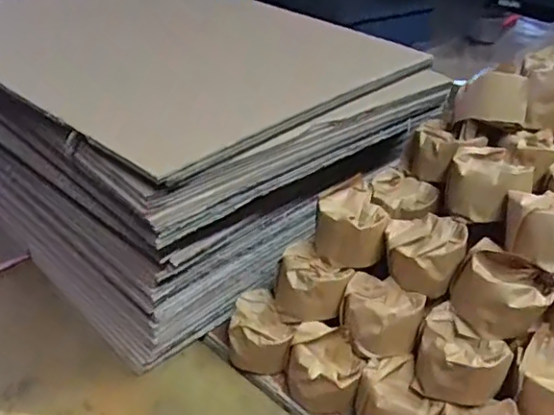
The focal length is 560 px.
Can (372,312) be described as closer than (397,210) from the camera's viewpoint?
Yes

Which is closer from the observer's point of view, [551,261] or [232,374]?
[551,261]

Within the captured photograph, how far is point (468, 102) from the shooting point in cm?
69.3

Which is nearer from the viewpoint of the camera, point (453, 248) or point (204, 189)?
point (204, 189)

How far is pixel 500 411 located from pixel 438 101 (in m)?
0.399

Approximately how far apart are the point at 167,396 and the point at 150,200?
0.241 m

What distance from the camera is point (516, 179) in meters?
0.563

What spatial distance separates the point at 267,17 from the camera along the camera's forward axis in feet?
3.174

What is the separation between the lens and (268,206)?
60.5 cm

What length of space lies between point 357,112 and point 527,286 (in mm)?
255

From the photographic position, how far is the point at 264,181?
55.6cm

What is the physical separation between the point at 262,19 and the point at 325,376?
0.657m

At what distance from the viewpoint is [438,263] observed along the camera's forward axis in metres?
0.571

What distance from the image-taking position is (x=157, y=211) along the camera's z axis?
0.473 metres

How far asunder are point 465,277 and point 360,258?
11.1 cm

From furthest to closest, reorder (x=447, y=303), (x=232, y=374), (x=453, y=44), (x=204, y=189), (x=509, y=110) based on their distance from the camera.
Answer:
1. (x=453, y=44)
2. (x=509, y=110)
3. (x=232, y=374)
4. (x=447, y=303)
5. (x=204, y=189)

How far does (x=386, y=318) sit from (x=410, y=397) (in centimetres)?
8.0

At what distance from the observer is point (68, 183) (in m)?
0.597

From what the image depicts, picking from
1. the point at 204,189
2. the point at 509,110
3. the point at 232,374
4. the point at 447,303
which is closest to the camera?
the point at 204,189

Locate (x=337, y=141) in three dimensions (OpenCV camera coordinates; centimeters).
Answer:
(6.7, -7.4, 62.4)

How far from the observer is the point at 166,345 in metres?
0.602

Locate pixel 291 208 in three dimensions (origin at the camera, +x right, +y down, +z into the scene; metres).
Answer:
(0.018, 0.002, 0.662)

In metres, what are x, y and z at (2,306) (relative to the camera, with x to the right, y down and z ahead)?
(-0.338, 0.123, 0.686)
